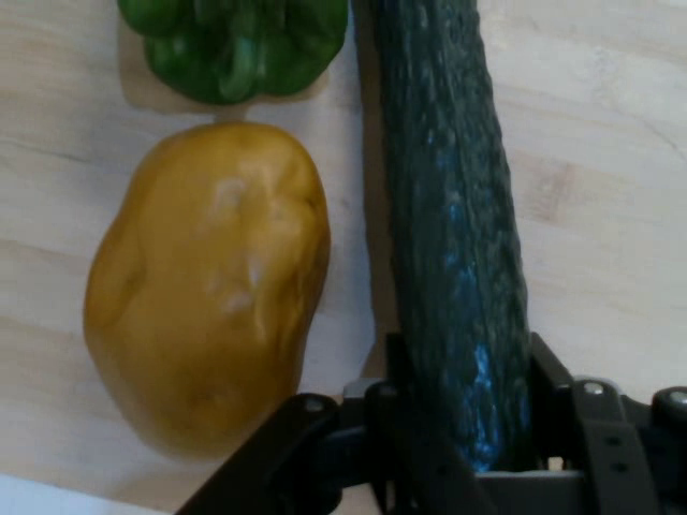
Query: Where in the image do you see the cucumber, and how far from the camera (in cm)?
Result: x=456, y=215, 15 cm
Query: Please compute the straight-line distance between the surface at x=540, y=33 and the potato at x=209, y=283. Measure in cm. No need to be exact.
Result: 16 cm
